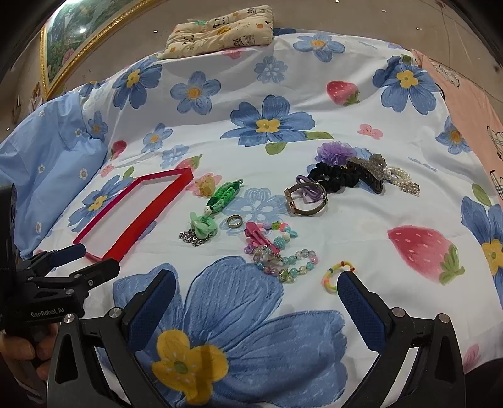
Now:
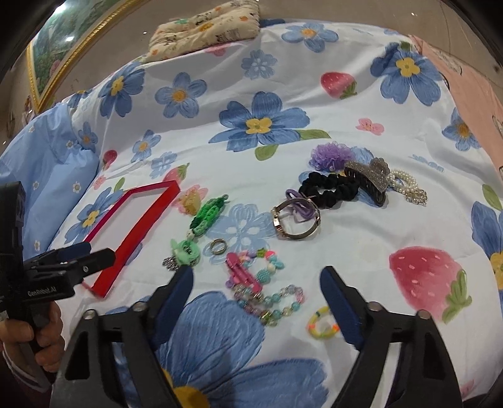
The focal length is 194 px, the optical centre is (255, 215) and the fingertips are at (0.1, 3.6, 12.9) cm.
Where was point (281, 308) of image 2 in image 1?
[298, 267]
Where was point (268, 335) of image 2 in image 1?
[287, 290]
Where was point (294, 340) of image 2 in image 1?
[311, 294]
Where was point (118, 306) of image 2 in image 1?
[130, 274]
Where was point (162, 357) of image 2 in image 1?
[179, 319]
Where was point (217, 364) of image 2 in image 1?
[239, 318]
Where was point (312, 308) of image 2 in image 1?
[325, 267]
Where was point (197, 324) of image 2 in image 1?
[217, 284]
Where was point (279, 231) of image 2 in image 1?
[291, 208]
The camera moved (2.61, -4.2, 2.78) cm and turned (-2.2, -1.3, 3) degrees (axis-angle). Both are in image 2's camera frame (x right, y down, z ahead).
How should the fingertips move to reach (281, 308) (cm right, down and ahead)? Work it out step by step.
In image 1: (298, 267)
Lens distortion: too large to triangulate
Depth ≈ 16.4 cm
Right of the camera ≈ 2.4 cm
Down from the camera ≈ 8.6 cm
From the fingertips = (right, down, depth) − fingertips = (2.4, 8.6, 16.4) − (0.1, 3.6, 12.9) = (2.3, 5.0, 3.5) cm
Would the fingertips close on that exact spot? no
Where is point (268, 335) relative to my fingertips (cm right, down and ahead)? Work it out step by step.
In image 1: (287, 290)
Lens distortion: too large to triangulate
Depth ≈ 14.5 cm
Right of the camera ≈ 1.2 cm
Down from the camera ≈ 10.4 cm
From the fingertips = (right, down, depth) − fingertips = (1.2, 10.4, 14.5) − (0.1, 3.6, 12.9) = (1.1, 6.8, 1.6) cm
Would the fingertips close on that exact spot? no
